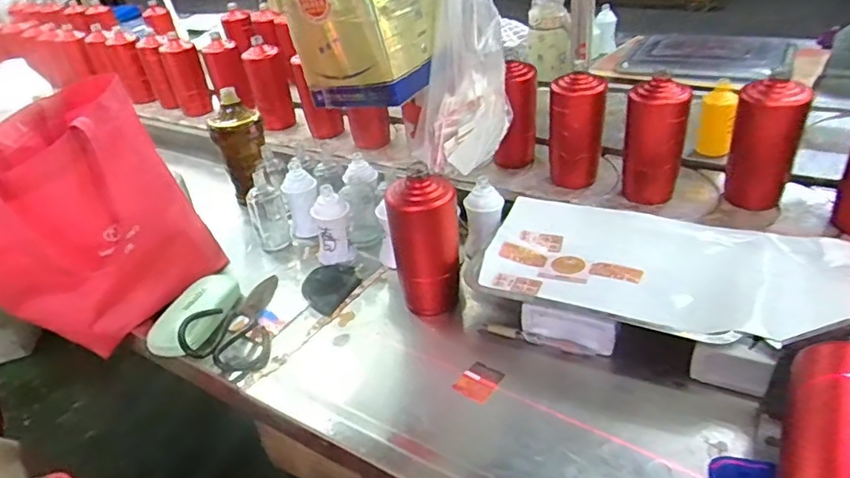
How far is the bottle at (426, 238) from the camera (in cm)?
69.7
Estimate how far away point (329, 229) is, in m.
0.80
